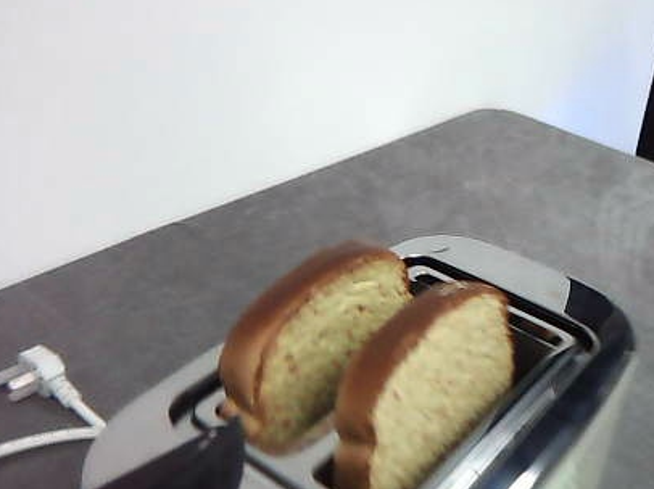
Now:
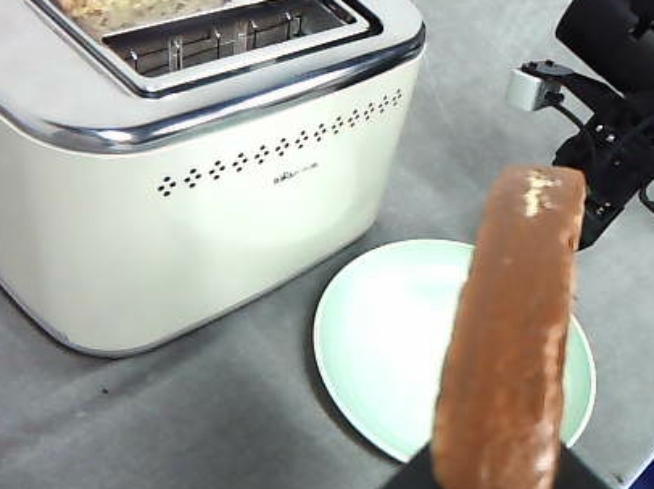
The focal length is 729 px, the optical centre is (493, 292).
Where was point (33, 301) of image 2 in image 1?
out of view
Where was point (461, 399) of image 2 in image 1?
moved
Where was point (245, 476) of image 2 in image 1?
out of view
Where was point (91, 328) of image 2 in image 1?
out of view
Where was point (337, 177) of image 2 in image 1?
out of view
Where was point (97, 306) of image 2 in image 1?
out of view
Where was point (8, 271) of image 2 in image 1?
out of view
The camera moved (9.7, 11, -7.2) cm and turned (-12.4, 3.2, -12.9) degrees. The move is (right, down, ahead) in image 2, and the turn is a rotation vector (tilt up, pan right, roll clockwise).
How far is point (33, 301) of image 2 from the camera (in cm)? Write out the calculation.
Match in image 1: out of view, so can't triangulate
Depth by eye: about 41.4 cm
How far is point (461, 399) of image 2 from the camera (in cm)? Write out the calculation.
Match in image 1: it moved, so can't triangulate
Depth by eye: about 9.4 cm
